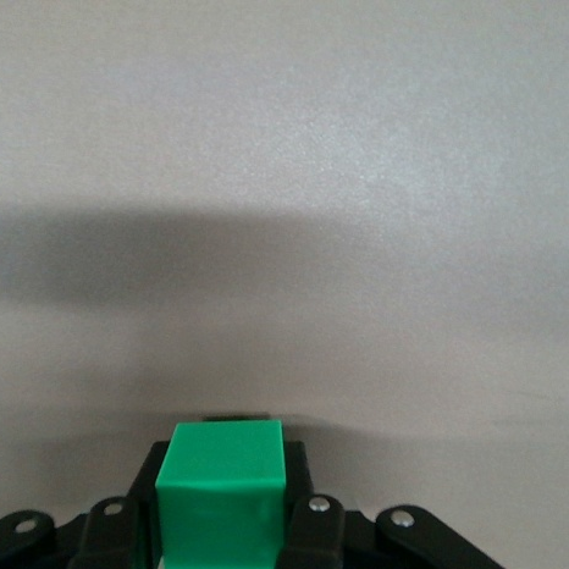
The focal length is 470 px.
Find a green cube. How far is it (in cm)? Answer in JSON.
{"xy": [221, 490], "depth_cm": 12.6}
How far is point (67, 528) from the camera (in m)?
0.117
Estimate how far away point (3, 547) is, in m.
0.100
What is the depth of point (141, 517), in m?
0.121
